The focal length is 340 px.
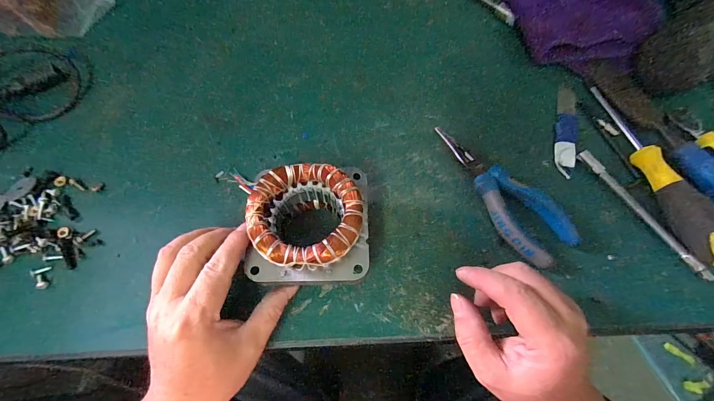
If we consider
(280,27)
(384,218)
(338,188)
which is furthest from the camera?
(280,27)

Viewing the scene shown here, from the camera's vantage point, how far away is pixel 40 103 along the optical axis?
36.4 centimetres

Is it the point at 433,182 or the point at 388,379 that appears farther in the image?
the point at 388,379

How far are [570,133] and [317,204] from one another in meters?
0.27

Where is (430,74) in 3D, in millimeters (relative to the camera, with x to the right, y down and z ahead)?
(82, -140, 377)

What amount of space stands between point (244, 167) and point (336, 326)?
0.580ft

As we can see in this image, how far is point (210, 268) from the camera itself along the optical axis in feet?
0.74

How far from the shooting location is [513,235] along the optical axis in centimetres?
28.6

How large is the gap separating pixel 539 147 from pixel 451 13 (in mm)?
207

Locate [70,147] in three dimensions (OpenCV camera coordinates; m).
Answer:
(-0.295, -0.054, 0.347)

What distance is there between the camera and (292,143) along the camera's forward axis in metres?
0.35

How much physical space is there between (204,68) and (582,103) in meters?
0.42

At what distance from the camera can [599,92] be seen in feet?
1.17

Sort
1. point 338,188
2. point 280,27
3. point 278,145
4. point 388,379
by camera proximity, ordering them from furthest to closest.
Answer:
point 388,379
point 280,27
point 278,145
point 338,188

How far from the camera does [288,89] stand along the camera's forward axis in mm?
374

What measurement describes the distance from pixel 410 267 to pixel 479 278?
73 mm

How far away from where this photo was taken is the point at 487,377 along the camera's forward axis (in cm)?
22.3

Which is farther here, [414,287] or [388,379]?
[388,379]

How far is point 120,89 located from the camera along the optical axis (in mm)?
376

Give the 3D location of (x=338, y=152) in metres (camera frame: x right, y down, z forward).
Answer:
(-0.018, -0.048, 0.339)

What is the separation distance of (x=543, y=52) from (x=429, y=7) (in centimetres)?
15.0

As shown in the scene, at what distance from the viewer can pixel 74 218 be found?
1.032ft
